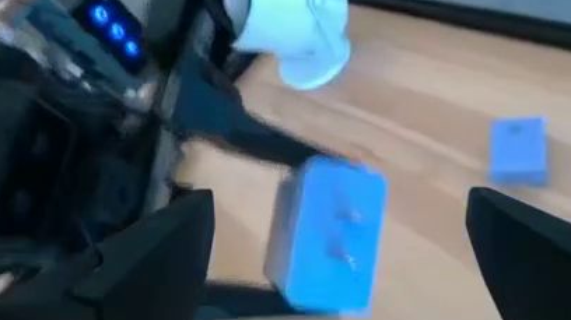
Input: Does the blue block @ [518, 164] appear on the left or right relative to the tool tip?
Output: right
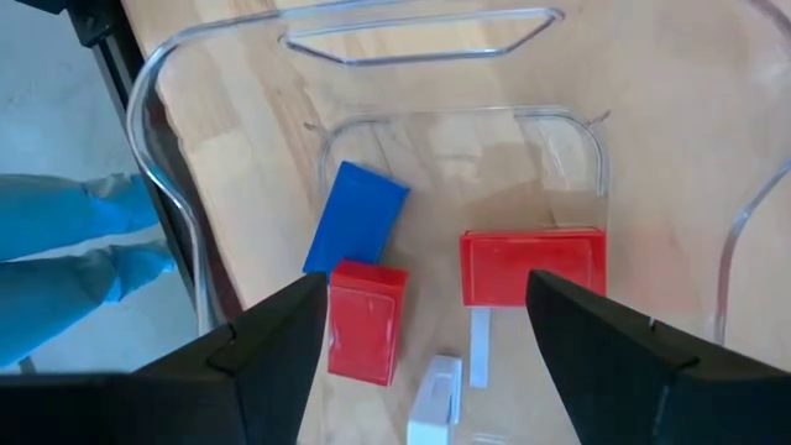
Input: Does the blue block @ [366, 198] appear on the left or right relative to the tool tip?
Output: left
